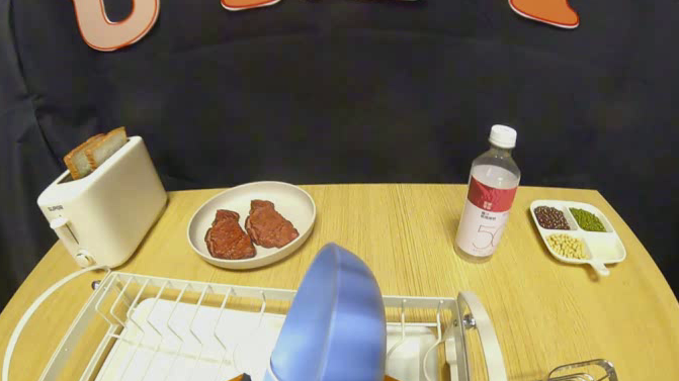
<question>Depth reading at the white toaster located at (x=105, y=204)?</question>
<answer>roughly 36.9 centimetres</answer>
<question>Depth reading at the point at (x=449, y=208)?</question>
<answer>roughly 52.0 centimetres</answer>
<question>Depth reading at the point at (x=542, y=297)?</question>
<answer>roughly 33.5 centimetres</answer>
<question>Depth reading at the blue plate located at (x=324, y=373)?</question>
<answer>roughly 8.9 centimetres</answer>
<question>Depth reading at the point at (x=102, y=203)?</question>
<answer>roughly 36.2 centimetres</answer>
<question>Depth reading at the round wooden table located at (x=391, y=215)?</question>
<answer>roughly 50.7 centimetres</answer>
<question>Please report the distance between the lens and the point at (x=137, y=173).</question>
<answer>roughly 45.2 centimetres</answer>
